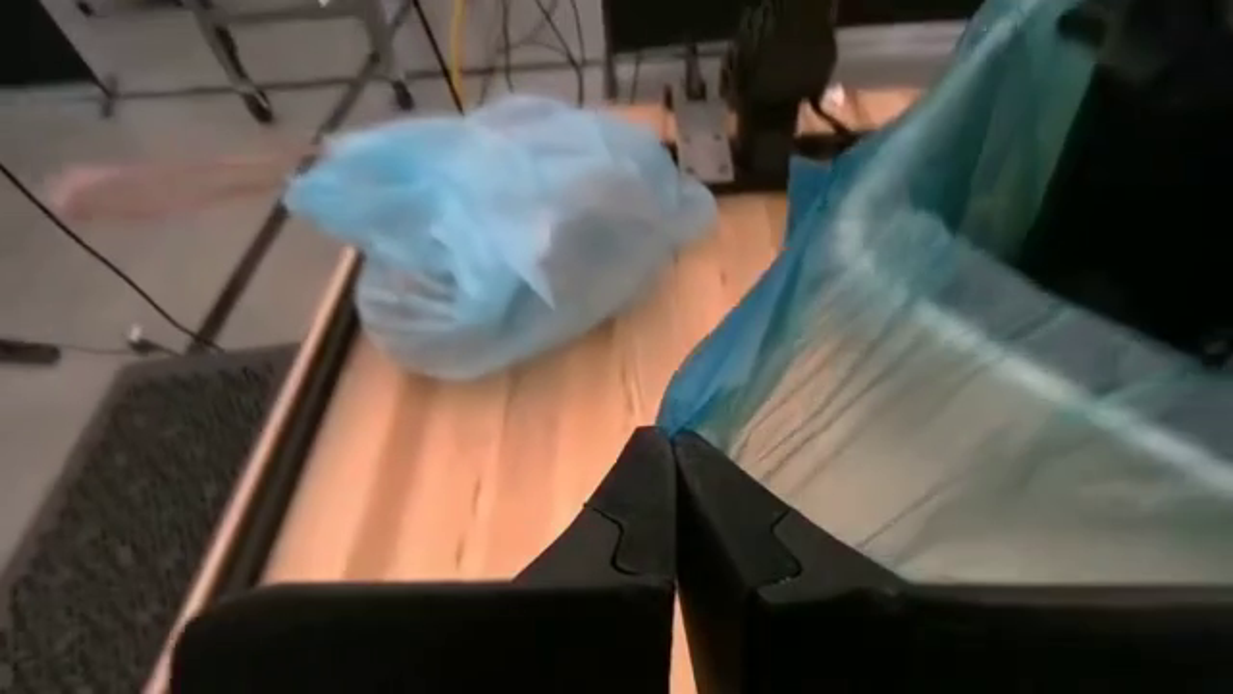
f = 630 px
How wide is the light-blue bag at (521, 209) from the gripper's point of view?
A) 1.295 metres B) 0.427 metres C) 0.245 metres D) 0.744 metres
C) 0.245 metres
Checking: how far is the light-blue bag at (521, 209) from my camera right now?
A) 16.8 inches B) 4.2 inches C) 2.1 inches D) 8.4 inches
A) 16.8 inches
